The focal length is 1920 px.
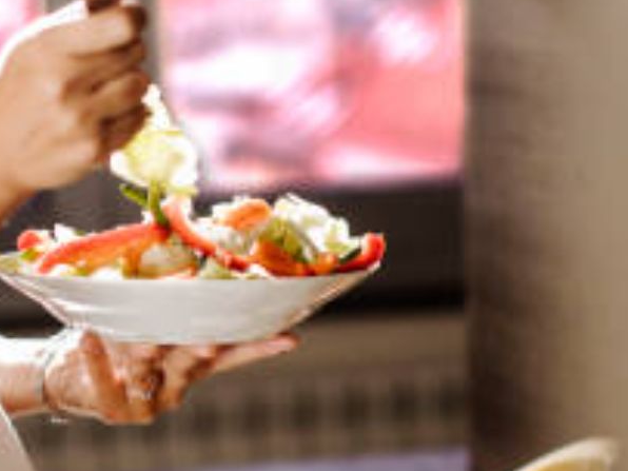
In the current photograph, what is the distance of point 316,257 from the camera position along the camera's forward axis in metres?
1.34

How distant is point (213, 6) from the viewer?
11.6ft

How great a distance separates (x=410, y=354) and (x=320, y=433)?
0.23 m

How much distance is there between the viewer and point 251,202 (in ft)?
4.56

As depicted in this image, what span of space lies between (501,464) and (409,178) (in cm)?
170

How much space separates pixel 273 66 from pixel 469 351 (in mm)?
1607

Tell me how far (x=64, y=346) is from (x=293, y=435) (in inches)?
80.7

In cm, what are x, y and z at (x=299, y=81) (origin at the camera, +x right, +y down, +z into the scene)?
(-3, -29, 365)

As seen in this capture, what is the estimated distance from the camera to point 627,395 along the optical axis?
442 mm

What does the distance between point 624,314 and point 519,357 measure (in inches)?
60.9

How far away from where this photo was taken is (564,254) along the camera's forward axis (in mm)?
1867

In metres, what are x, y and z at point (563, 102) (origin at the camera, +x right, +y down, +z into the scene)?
(0.23, -0.12, 1.82)

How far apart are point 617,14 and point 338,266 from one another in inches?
36.0

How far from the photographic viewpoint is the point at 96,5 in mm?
991

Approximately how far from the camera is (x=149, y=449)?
10.9 ft

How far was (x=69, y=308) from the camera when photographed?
125 cm

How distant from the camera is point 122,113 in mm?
984

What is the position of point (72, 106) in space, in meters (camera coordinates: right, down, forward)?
(-0.12, -0.06, 0.95)
